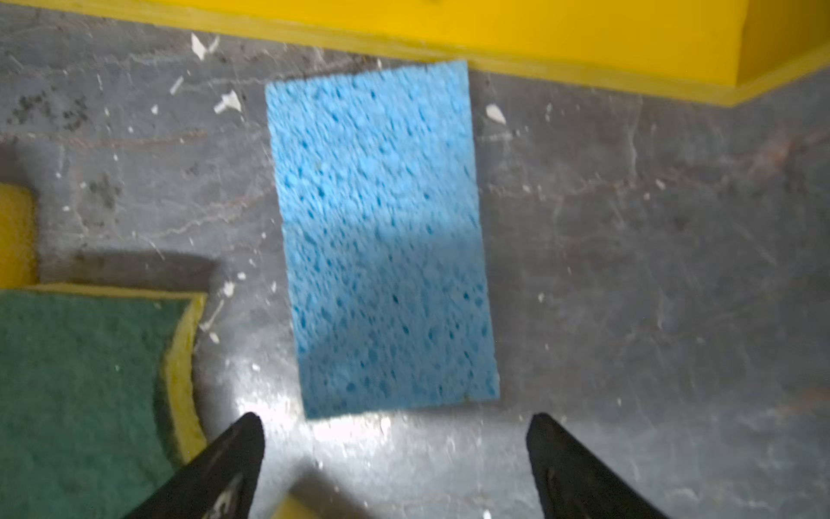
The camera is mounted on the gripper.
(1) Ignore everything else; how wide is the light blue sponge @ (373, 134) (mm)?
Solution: approx. 73 millimetres
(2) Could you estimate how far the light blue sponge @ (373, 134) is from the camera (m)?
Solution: approx. 0.108 metres
